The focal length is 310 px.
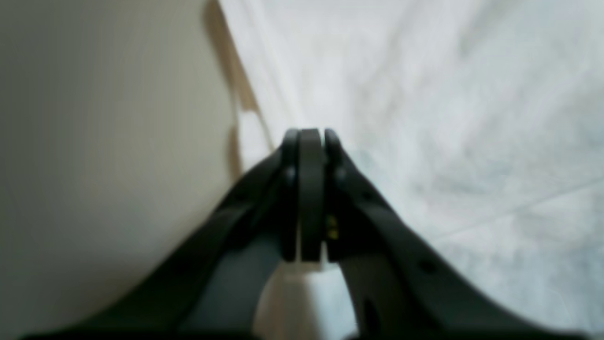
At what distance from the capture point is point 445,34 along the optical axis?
0.135 metres

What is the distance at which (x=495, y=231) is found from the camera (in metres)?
0.128

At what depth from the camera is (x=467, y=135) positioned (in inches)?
5.12

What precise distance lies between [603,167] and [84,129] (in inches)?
10.82

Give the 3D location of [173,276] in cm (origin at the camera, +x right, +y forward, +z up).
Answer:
(-2.5, 6.1, -2.0)

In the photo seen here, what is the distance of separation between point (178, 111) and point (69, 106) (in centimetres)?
9.6

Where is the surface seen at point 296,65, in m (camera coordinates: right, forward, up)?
(-0.002, 0.155, 0.052)

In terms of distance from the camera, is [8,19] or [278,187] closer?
[278,187]

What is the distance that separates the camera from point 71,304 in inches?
8.44

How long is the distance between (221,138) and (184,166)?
0.095 feet

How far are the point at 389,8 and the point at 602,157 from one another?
0.105 metres

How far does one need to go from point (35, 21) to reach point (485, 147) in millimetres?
306

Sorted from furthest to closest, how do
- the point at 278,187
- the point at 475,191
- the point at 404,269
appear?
the point at 475,191
the point at 278,187
the point at 404,269

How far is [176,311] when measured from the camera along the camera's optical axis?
0.053 meters

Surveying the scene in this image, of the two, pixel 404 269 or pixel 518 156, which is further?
pixel 518 156

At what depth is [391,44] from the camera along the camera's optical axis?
0.143 m

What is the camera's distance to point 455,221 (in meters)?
0.134

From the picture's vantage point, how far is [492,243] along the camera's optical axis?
0.129 meters

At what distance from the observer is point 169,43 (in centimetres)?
18.3

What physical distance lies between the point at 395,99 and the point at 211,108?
0.315 feet

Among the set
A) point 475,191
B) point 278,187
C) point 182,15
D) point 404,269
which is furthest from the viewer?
point 182,15

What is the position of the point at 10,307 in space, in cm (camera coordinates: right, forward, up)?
(-21.0, 22.8, -9.9)
